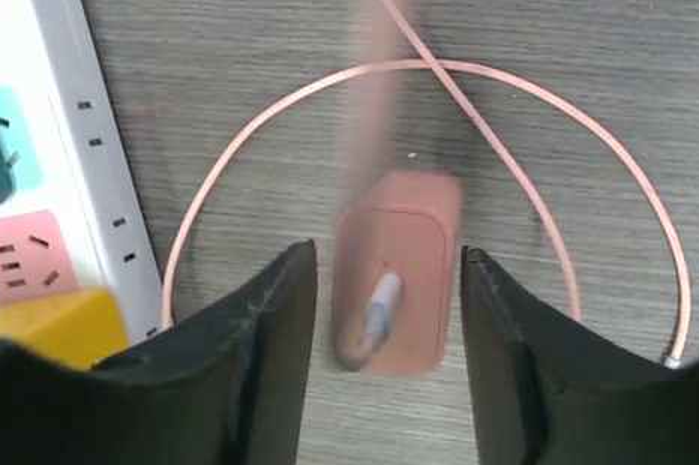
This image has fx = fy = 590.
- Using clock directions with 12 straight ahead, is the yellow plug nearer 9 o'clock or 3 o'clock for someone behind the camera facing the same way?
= 9 o'clock
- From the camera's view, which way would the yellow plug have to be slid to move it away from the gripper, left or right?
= left
